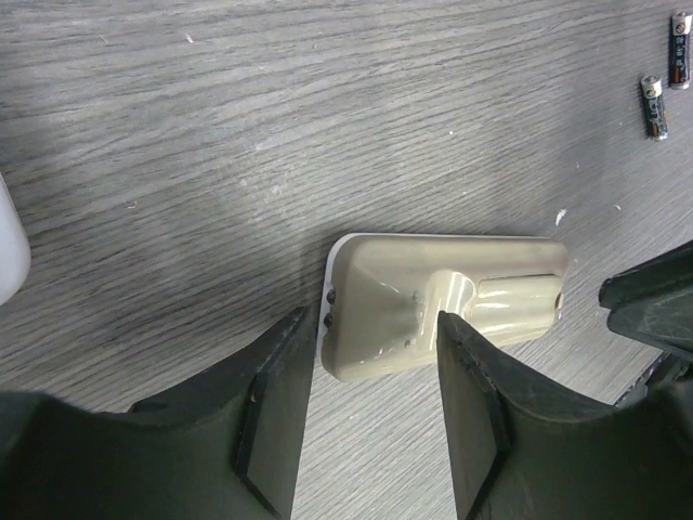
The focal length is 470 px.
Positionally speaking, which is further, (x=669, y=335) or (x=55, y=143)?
(x=669, y=335)

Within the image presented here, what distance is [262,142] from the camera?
5.22 inches

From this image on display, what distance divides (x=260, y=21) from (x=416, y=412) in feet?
0.54

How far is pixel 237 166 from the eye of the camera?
0.428 ft

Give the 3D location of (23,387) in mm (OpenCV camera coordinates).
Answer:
(-76, 30, 115)

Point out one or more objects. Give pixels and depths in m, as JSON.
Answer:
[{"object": "table", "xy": [193, 130], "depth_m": 0.121}, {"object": "remote control", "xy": [443, 293], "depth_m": 0.163}]

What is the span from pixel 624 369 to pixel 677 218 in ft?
0.41

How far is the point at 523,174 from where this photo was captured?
0.21 meters

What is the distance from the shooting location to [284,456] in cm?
10.3

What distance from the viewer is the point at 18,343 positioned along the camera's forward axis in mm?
112

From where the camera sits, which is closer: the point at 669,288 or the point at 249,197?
the point at 249,197

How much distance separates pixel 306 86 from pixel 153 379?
0.09m

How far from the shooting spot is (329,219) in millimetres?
152

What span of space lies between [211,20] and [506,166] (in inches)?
5.17

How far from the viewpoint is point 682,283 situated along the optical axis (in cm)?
17.8

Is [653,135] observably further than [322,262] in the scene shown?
Yes

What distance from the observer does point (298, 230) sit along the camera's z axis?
147 millimetres

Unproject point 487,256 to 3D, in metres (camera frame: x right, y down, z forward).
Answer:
(0.054, -0.001, 0.175)
